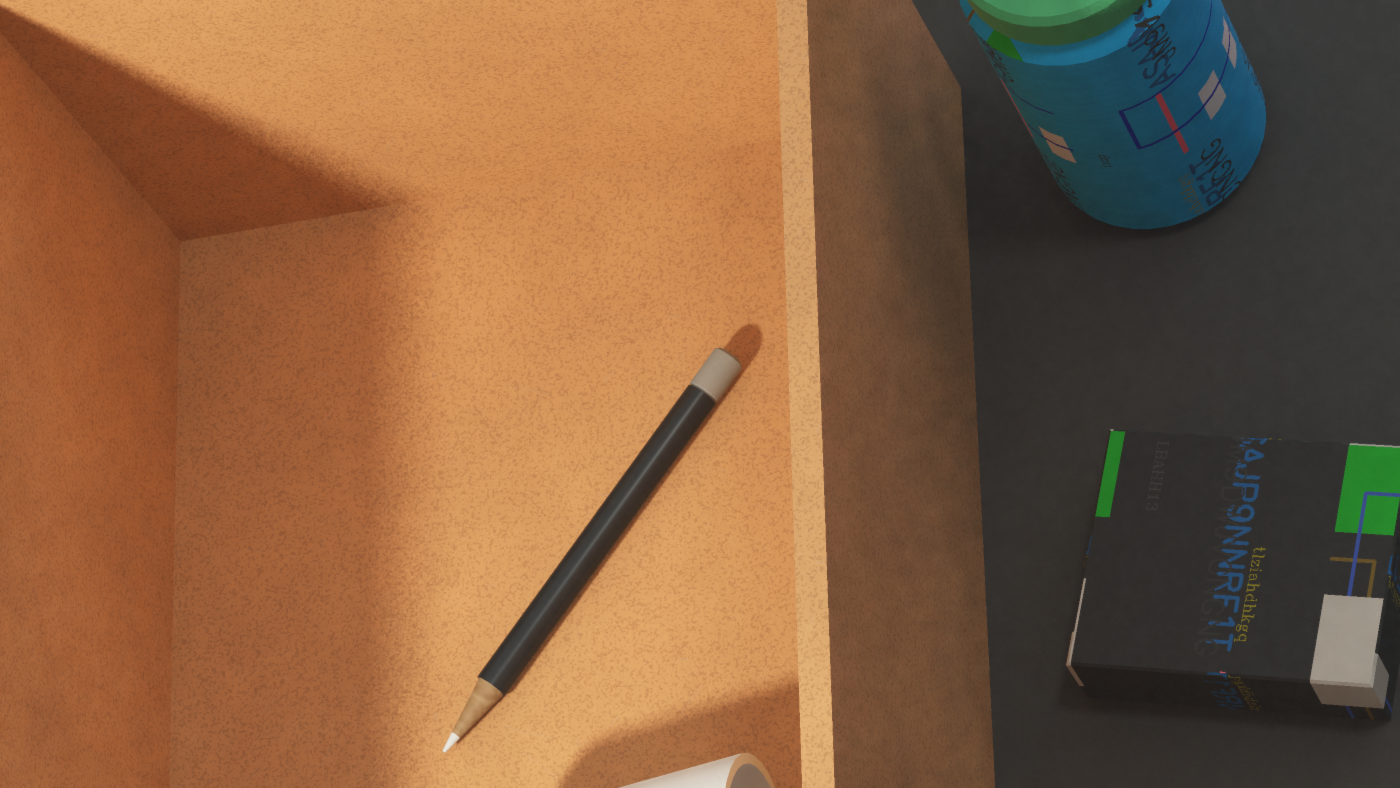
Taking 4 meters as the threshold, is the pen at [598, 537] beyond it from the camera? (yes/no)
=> no
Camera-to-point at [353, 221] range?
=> approximately 1.8 meters
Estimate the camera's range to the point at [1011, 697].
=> approximately 1.6 meters
